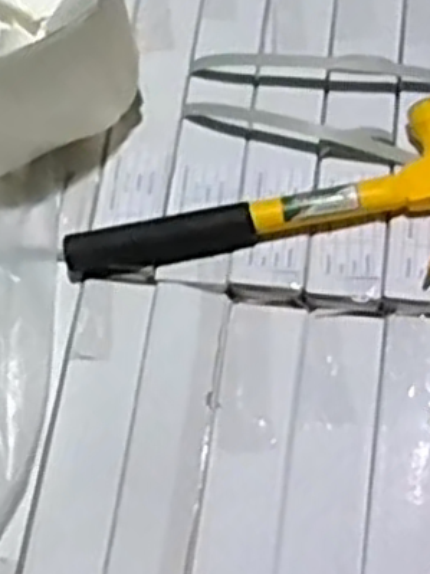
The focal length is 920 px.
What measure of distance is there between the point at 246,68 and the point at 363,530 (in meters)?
0.395

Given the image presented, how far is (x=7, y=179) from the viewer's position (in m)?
0.780

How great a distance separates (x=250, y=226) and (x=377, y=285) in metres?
0.108

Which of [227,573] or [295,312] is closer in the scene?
[227,573]

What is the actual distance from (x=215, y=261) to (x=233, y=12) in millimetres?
245

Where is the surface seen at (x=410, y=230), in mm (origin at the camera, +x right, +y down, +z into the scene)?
(153, -44, 718)

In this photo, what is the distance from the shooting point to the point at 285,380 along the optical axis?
69.7 cm

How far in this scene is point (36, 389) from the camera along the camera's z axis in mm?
694

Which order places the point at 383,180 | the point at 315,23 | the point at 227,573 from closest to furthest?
the point at 227,573 < the point at 383,180 < the point at 315,23

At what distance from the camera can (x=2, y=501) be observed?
0.667 meters

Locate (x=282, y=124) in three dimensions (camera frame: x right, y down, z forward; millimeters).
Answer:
(56, -134, 762)

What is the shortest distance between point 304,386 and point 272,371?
0.026m

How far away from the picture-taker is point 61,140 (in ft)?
2.462

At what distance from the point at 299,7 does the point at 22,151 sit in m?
0.276

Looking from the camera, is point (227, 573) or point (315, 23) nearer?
point (227, 573)

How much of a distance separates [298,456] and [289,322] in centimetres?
10.4

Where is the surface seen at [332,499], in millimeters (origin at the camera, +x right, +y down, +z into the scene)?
(85, 153, 661)

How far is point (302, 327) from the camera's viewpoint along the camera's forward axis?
0.711 metres

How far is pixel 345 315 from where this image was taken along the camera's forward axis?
0.709 metres

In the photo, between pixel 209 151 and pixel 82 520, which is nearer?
pixel 82 520

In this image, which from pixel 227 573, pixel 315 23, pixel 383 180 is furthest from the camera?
pixel 315 23

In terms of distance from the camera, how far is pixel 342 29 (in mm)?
800

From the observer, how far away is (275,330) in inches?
28.03
